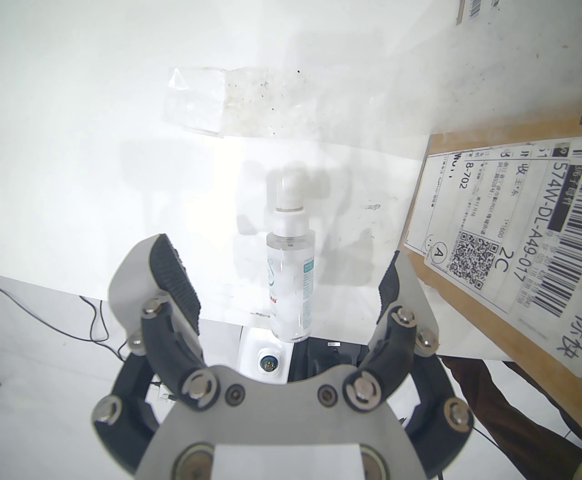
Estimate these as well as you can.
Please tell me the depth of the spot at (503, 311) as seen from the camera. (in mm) Approx. 97 millimeters.
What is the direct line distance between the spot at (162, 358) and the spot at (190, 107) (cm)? Approx. 17.1 centimeters.
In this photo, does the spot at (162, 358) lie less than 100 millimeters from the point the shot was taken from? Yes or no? Yes.
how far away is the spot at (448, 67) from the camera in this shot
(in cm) Approx. 15.0 centimeters.
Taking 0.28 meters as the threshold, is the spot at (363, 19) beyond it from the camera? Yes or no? No.
